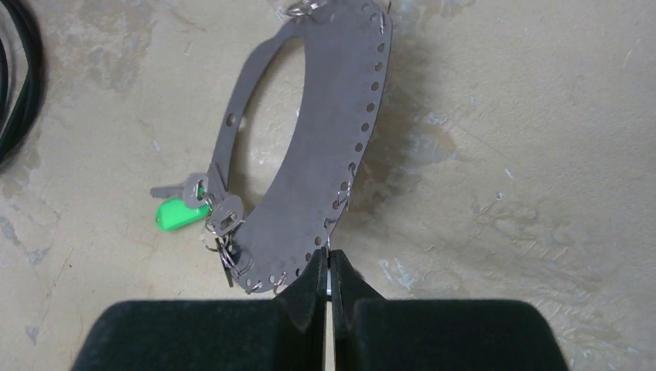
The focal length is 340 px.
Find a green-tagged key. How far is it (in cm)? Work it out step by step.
Pixel: (174, 216)
Endpoints: (175, 198), (185, 224)
Size in pixels = √((185 − 175)² + (224 − 198)²) = 28 px
True size ≈ 2.0 cm
Distance = focal length × true size / size in pixels = 340 × 2.0 / 28 = 24.3 cm
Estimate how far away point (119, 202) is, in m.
0.26
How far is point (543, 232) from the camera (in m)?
0.18
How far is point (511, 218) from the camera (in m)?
0.18
